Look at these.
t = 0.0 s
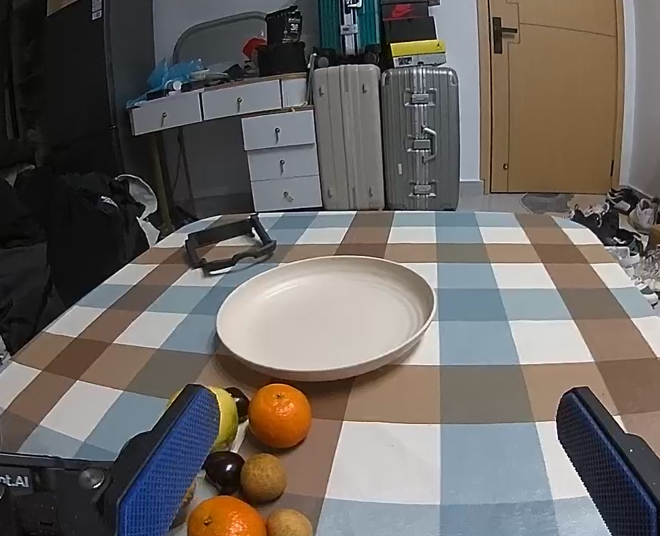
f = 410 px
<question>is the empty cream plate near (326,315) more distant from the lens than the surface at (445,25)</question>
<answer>no</answer>
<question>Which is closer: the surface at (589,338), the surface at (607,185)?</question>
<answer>surface at (589,338)</answer>
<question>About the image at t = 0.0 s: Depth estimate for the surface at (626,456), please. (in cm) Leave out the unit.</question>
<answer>6.2</answer>
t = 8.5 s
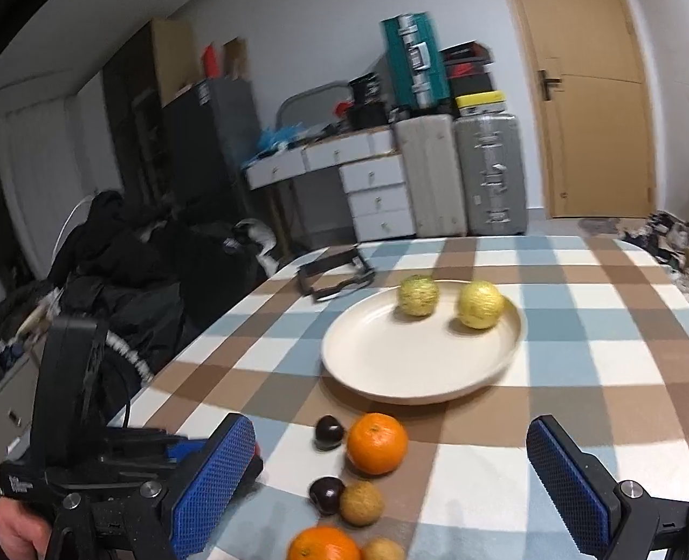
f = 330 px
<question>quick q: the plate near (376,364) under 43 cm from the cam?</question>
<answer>yes</answer>
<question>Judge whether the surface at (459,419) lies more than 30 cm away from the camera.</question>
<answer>no</answer>
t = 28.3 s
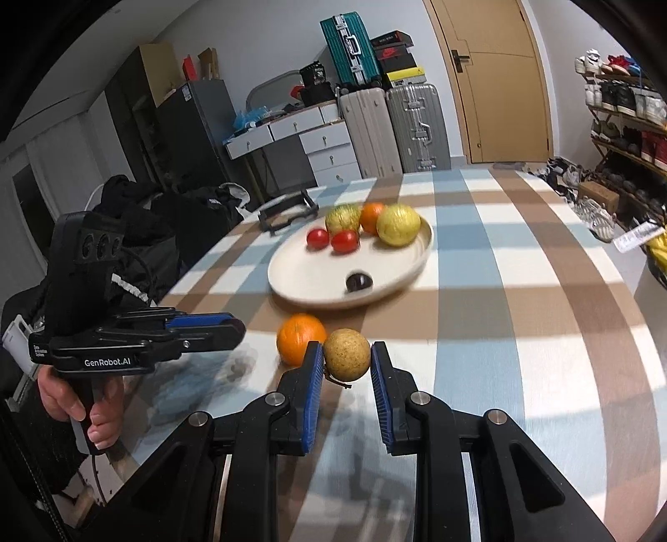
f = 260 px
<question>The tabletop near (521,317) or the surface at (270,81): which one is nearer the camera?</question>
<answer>tabletop near (521,317)</answer>
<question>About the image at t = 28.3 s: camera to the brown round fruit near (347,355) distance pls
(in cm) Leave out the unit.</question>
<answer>11.3</answer>
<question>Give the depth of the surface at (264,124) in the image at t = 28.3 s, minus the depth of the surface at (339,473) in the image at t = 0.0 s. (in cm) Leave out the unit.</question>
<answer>146.0</answer>
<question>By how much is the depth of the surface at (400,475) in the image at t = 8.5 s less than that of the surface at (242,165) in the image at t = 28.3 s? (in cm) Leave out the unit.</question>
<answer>196.9</answer>
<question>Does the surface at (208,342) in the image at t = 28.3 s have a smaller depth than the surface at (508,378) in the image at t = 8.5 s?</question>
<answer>yes</answer>
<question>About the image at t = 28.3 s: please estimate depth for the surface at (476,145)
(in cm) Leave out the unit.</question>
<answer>191.7</answer>
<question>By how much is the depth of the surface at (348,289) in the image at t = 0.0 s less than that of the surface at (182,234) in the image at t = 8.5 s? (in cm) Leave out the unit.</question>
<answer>50.2</answer>
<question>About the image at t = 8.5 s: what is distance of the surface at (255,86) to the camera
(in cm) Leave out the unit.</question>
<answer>244.2</answer>
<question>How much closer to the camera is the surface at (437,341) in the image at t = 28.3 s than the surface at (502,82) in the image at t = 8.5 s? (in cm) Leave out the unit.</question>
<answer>167.4</answer>
